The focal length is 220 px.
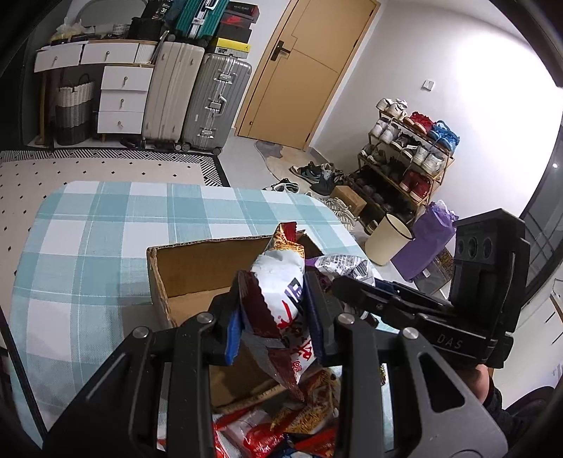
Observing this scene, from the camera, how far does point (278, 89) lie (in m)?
1.803

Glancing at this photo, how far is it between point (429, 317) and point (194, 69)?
1.489m

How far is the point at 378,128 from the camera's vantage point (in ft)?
4.595

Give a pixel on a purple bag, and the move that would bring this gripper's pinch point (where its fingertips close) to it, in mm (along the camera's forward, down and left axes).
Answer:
[429,240], offset (1021, 76, -997)

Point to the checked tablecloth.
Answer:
[88,246]

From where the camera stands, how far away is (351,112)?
6.439 feet

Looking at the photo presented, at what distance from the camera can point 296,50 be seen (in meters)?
1.538

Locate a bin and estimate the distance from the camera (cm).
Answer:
[387,240], 121.3 cm

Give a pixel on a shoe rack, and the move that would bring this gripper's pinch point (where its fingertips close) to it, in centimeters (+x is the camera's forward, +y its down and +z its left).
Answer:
(407,158), offset (111.8, -47.9, -91.0)

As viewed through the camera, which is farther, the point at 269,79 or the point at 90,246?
the point at 269,79

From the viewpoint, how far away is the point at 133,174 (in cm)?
101.2

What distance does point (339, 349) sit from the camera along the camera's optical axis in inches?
2.61

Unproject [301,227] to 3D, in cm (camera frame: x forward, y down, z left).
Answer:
(47.3, 0.9, -5.7)

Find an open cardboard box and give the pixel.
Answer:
(186, 267)

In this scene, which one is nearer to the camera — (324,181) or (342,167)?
(324,181)

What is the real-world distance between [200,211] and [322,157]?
84.33 inches

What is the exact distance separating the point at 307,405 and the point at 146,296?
0.735 feet

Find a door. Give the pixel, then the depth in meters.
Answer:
(299, 70), 1.719 meters

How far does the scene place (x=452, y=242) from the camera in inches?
48.39

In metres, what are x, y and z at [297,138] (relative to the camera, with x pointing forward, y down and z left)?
(2.340, -0.956, -0.255)

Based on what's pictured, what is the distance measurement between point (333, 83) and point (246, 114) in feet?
3.348

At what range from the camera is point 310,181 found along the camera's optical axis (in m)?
1.757

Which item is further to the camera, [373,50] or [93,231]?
[373,50]
